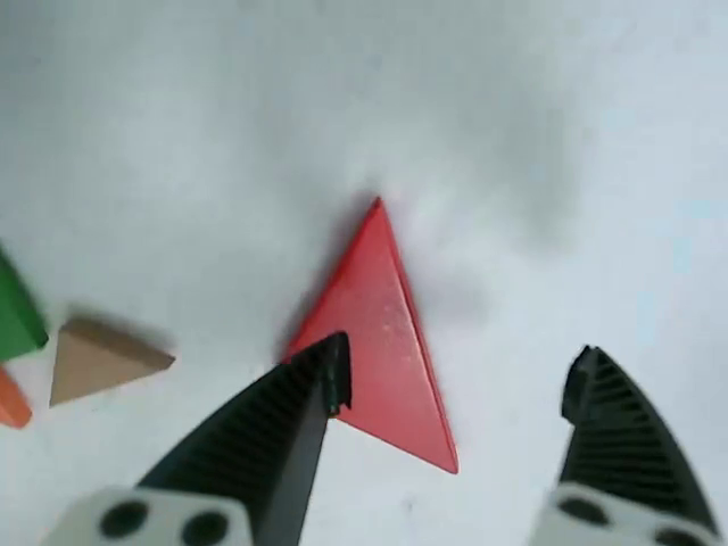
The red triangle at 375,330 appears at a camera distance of 0.17 m.
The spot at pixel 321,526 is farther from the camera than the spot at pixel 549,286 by 0.05 m.
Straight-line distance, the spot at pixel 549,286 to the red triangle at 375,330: 0.06 m.
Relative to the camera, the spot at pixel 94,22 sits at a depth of 0.13 m.
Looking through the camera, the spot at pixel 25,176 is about 0.15 m away.
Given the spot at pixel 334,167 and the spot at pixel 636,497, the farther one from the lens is the spot at pixel 334,167.
